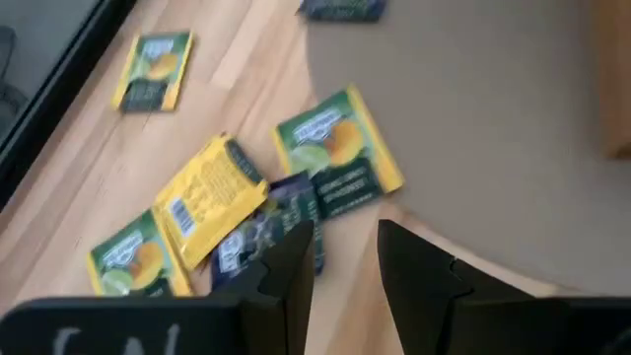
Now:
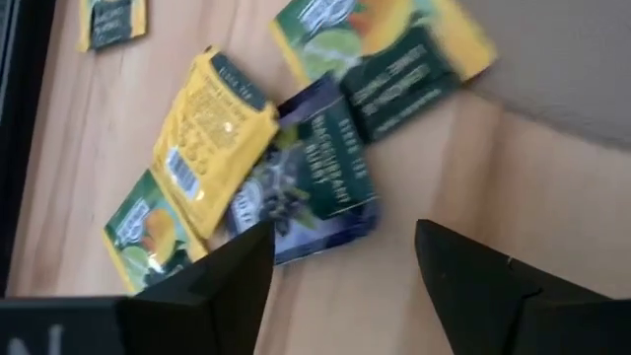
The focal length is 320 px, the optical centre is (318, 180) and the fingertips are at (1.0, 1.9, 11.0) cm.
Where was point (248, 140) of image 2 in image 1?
[243, 202]
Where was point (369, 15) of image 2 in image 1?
[337, 142]
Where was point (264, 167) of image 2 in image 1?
[249, 223]
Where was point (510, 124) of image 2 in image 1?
[408, 221]
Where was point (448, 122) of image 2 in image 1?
[374, 215]
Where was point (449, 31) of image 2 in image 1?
[380, 162]
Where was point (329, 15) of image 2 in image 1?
[313, 135]
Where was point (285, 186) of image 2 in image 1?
[263, 239]
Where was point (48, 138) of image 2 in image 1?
[51, 167]
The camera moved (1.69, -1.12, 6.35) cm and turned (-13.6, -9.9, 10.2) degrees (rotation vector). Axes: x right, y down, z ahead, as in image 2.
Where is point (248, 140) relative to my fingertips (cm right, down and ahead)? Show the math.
Same point in image 1: (243, 202)
Lens distortion: small
With the camera's turn undone = (243, 202) rotated by (13.6, 9.9, -10.2) degrees = (297, 134)
Disparity in x = 297 - 248 = 49 px
Pixels from centre = 297 - 318 = -21 px
Depth = (focal length * move right - pixels from centre * move ahead) / disparity = (320 * 1.69 - (-21) * 6.35) / 49 = (540.8 - (-133.35)) / 49 = 674.15 / 49 = 13.8 cm
Right of the camera = (x - centre x) * depth / focal length = (248 - 318) * 13.8 / 320 = -3.0 cm
Down from the camera = (y - centre y) * depth / focal length = (140 - 180) * 13.8 / 320 = -1.7 cm
Offset = (right, down, depth) - fingertips = (-3.0, -1.7, 13.8) - (1.0, 1.9, 11.0) = (-4.0, -3.6, 2.8) cm
Between the fingers? no
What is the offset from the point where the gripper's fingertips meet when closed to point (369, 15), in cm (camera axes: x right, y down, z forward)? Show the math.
Same point in image 1: (337, 142)
Lens distortion: small
With the camera's turn undone = (337, 142) rotated by (13.6, 9.9, -10.2) degrees = (382, 51)
Disparity in y = 51 - 15 = 36 px
Pixels from centre = 51 - 180 = -129 px
Depth = (focal length * move down - pixels from centre * move ahead) / disparity = (320 * (-1.12) - (-129) * 6.35) / 36 = (-358.4 - (-819.15)) / 36 = 460.75 / 36 = 12.8 cm
Right of the camera = (x - centre x) * depth / focal length = (369 - 318) * 12.8 / 320 = 2.0 cm
Down from the camera = (y - centre y) * depth / focal length = (15 - 180) * 12.8 / 320 = -6.6 cm
Offset = (right, down, depth) - fingertips = (2.0, -6.6, 12.8) - (1.0, 1.9, 11.0) = (1.0, -8.5, 1.8) cm
Between the fingers? no
